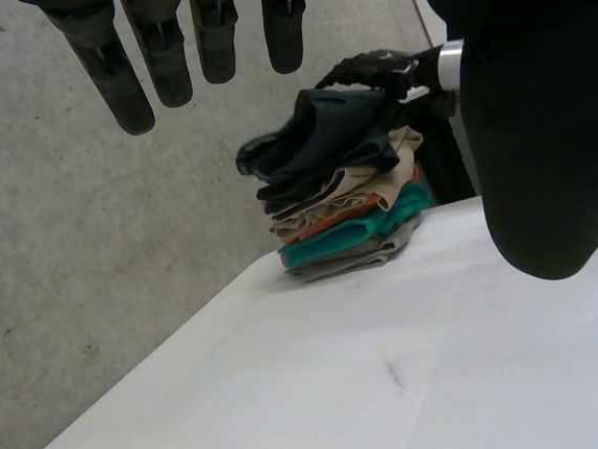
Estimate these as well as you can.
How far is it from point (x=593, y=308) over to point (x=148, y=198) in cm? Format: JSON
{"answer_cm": 72.1}
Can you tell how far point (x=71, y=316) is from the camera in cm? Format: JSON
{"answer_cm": 64.5}
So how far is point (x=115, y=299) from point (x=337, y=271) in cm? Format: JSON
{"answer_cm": 38.9}
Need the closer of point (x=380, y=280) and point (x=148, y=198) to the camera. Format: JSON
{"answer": "point (x=380, y=280)"}
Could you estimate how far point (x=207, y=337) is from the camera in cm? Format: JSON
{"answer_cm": 66.7}
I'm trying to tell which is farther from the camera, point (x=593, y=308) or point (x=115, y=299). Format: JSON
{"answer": "point (x=115, y=299)"}
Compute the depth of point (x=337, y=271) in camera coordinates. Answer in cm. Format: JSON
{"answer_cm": 64.1}
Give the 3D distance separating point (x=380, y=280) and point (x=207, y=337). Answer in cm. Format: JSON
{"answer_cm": 30.1}
